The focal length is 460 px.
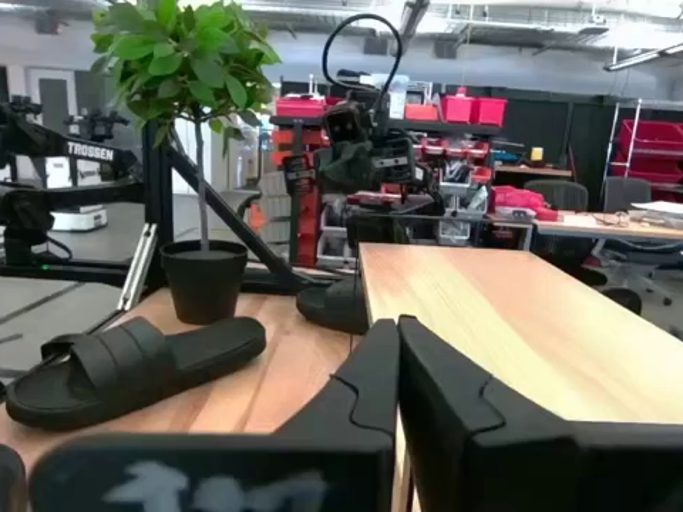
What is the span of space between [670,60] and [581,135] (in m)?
1.090

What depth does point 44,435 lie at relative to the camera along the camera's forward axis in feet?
1.255

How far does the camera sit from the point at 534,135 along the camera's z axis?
4.394 m

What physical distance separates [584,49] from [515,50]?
0.634 metres

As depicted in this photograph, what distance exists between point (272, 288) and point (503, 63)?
4.546m

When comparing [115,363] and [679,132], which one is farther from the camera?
[679,132]

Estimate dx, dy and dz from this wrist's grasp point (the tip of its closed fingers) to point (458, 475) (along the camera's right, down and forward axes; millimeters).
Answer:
(3, 11, -48)

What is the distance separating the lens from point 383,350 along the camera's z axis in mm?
84

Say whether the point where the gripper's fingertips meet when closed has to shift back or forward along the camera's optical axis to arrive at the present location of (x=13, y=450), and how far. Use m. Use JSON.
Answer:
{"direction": "forward", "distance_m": 0.231}

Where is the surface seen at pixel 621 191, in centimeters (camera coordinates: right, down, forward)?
(222.5, -51.4, 359.2)

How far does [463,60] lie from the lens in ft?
14.829

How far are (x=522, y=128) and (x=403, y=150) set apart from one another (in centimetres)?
428.4

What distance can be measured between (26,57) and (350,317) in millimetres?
4767

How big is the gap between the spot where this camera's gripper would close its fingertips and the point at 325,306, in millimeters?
546

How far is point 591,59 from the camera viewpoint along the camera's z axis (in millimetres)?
4388

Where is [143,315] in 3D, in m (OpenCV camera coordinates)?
(-0.278, 0.083, 0.645)

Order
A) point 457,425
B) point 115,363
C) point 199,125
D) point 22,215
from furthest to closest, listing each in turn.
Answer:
point 22,215 → point 199,125 → point 115,363 → point 457,425

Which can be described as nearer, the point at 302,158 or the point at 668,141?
the point at 302,158

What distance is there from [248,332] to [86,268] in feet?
1.349

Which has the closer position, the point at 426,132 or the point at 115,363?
the point at 115,363

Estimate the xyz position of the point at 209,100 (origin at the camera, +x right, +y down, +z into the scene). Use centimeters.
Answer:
(-14.8, -17.5, 51.8)

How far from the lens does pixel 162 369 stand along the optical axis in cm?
43.1

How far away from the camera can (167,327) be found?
1.996ft

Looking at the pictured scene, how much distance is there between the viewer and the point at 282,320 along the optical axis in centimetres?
65.1

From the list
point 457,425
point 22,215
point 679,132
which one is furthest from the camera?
point 679,132

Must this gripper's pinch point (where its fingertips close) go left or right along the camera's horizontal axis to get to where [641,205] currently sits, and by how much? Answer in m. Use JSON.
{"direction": "right", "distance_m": 1.651}

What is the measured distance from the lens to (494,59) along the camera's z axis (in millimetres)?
4491
